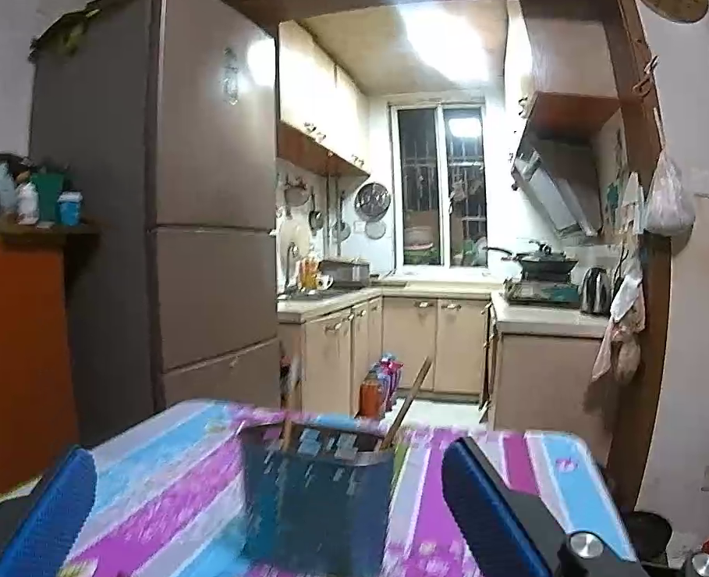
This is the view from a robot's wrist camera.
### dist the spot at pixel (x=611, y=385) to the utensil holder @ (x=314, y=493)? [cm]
161.9

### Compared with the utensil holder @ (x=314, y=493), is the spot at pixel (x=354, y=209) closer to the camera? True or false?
False

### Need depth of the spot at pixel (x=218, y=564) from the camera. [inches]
16.1

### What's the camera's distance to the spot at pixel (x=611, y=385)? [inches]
64.0

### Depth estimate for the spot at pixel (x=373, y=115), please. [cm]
377.1

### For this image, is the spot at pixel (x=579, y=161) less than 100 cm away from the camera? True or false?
False

